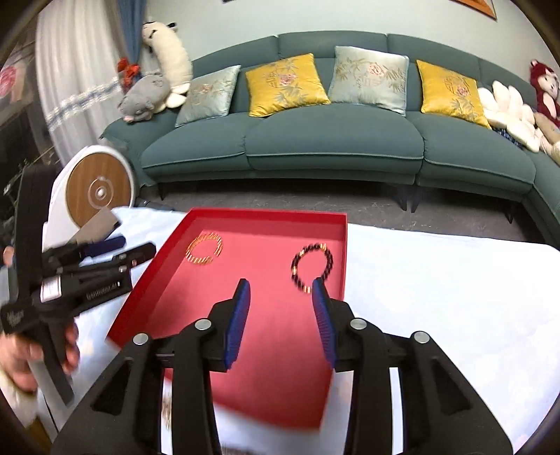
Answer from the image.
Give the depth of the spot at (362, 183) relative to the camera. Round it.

106 cm

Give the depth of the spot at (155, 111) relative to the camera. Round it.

105 cm

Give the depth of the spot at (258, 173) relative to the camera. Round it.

91 cm

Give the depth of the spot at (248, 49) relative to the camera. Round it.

108 cm

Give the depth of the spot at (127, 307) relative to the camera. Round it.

20 cm

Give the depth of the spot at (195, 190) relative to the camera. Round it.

129 cm

